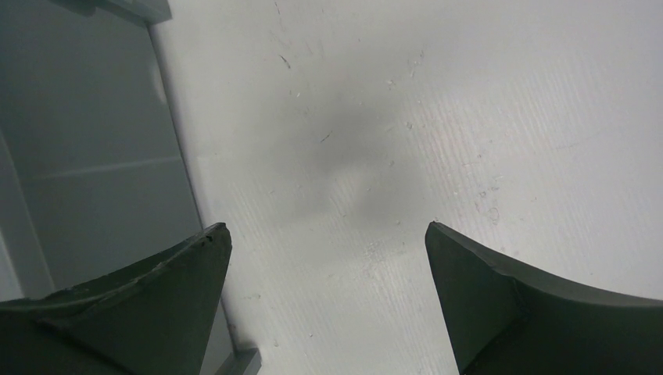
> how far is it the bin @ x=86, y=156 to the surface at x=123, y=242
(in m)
0.055 m
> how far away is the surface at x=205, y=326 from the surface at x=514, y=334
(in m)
0.101 m
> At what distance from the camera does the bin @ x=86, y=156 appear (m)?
0.189 m
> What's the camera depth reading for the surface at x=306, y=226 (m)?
0.291 m
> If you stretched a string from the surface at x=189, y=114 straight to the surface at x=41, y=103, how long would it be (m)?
0.126 m
